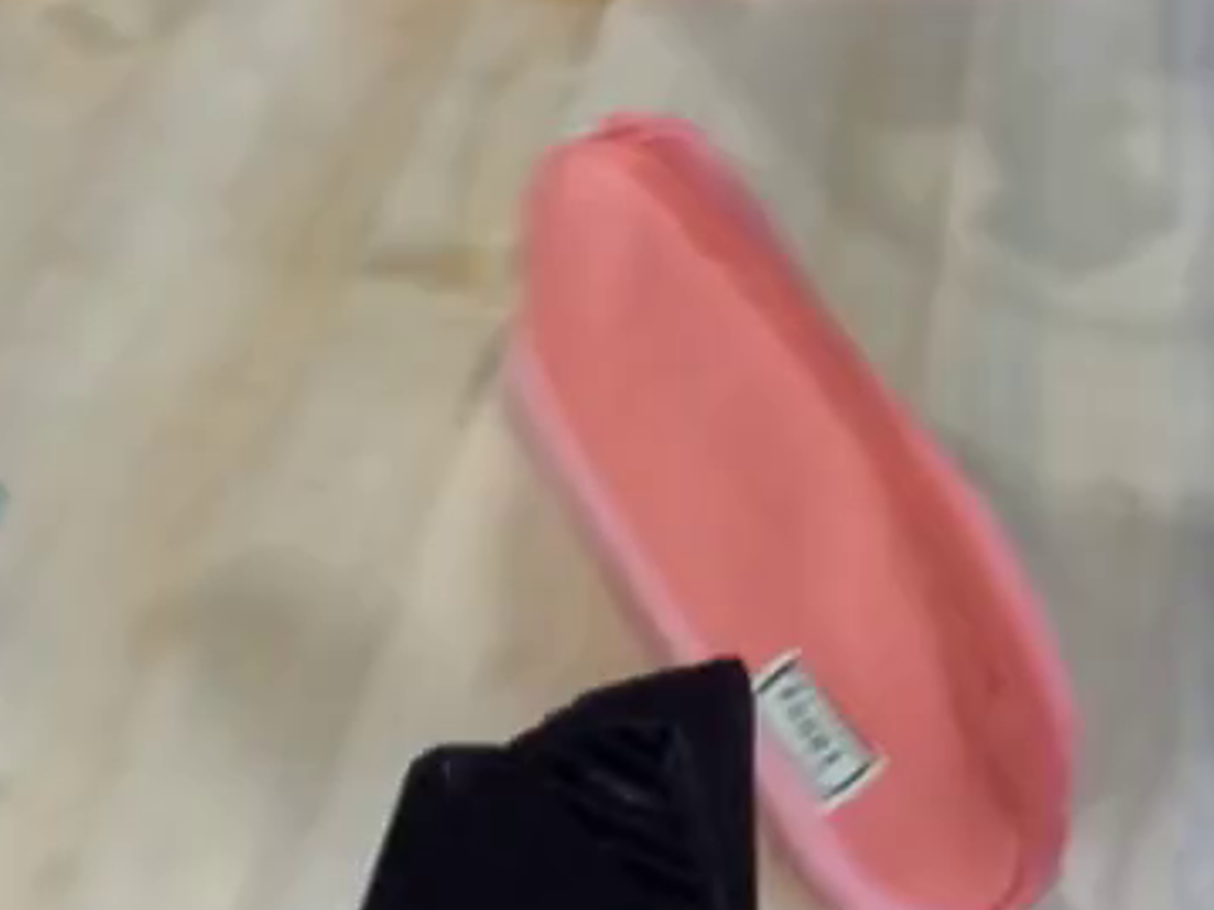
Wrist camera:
Operator: I'd like the real length of the pink bag, please. Measure in m.
Robot: about 0.222 metres
